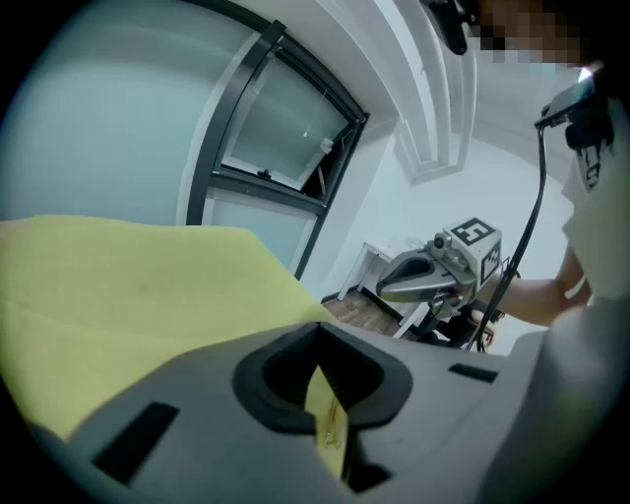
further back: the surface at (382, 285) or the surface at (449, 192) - The surface at (449, 192).
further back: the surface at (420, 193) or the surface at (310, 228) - The surface at (420, 193).
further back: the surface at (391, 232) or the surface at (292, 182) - The surface at (391, 232).
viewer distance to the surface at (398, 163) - 43.1 inches.
